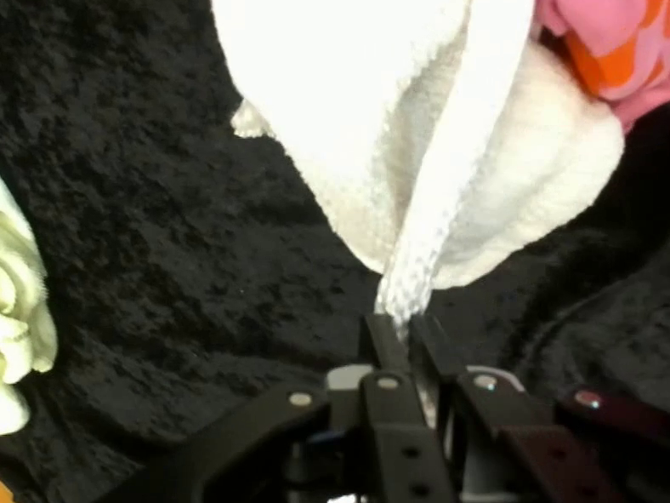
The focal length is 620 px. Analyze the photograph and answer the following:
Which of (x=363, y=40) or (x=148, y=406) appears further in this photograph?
(x=148, y=406)

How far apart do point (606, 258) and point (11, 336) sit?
337 millimetres

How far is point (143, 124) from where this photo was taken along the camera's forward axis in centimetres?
33.5

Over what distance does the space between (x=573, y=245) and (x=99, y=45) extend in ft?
0.840

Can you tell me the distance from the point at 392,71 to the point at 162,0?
0.205 m

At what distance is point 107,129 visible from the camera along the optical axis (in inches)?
13.65

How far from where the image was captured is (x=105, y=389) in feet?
1.429

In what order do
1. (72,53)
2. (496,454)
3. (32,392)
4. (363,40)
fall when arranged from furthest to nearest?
(32,392) > (72,53) > (363,40) > (496,454)

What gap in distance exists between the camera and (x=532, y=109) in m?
0.149

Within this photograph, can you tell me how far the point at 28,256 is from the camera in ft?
1.301

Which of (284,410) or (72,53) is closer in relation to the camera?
(284,410)

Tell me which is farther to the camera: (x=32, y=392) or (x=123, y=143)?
(x=32, y=392)

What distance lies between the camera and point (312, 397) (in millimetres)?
120

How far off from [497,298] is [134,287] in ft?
0.724

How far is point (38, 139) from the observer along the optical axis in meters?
0.371

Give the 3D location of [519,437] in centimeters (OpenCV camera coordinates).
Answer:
(3.0, 3.0, 10.3)

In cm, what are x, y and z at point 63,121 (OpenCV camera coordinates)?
(-15.9, -7.6, 35.7)

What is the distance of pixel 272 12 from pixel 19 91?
27.8cm

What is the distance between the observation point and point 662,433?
0.113 m

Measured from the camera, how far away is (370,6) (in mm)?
139

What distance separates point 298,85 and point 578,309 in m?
0.182

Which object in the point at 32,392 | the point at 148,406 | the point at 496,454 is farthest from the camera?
the point at 32,392

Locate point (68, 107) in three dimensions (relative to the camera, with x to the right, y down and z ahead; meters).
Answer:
(-0.154, -0.083, 0.352)
